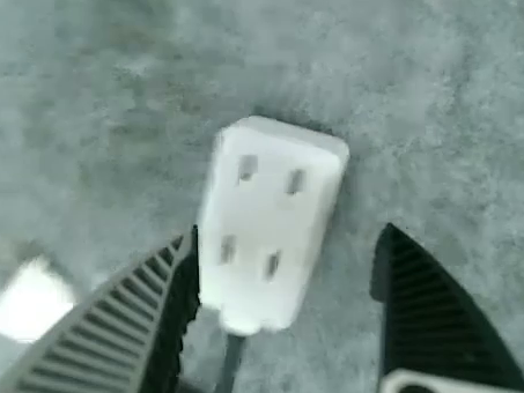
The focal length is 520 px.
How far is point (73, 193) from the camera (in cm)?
15.9
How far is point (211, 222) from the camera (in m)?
0.137
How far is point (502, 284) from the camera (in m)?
0.139
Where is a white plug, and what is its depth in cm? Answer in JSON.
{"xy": [277, 171], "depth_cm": 12.9}
